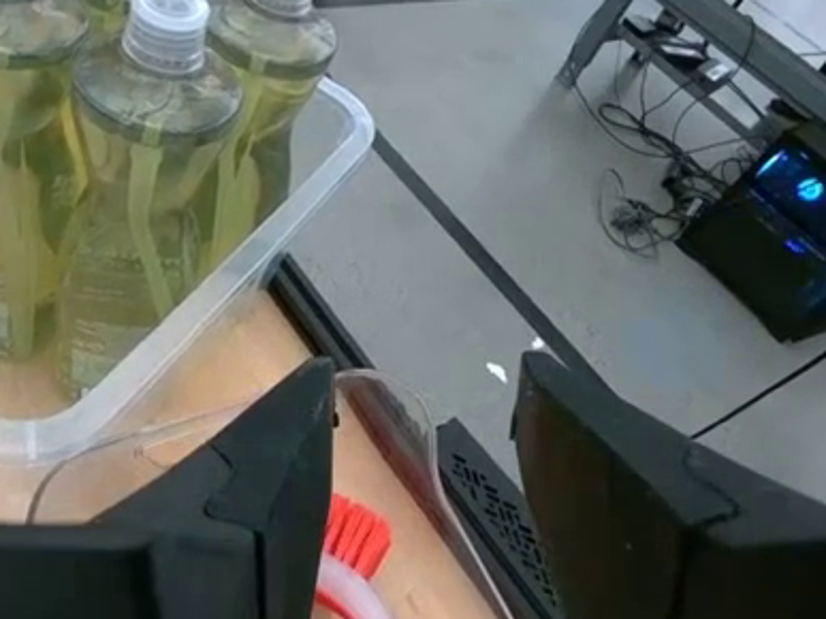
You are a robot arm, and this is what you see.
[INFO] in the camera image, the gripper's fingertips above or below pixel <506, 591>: above
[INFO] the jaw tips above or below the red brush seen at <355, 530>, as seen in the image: above
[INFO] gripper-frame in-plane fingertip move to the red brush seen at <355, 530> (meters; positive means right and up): [-0.009, -0.179]
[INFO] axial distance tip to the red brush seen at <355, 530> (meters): 0.168
